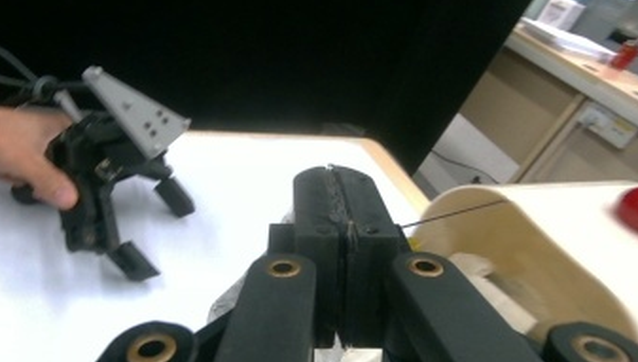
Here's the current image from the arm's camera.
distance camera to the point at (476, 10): 47 inches
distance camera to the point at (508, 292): 10 inches
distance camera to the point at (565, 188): 9 inches
